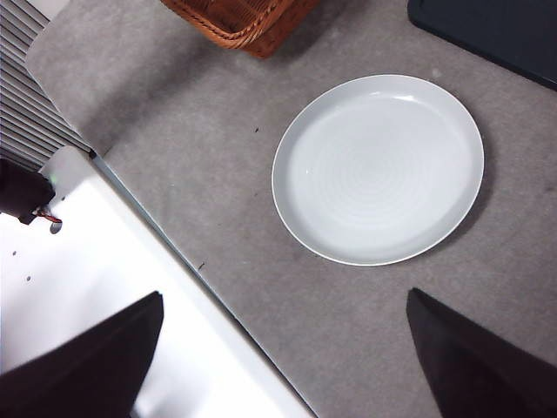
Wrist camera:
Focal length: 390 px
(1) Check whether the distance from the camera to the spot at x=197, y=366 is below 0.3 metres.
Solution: nope
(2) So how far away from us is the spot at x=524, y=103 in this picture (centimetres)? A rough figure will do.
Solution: 34 centimetres
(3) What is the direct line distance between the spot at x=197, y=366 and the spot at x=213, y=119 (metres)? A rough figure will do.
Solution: 0.27 metres
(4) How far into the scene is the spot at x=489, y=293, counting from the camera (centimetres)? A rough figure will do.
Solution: 30 centimetres
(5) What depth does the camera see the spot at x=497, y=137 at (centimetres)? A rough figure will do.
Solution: 33 centimetres
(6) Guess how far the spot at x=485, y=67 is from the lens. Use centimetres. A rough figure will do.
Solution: 36 centimetres
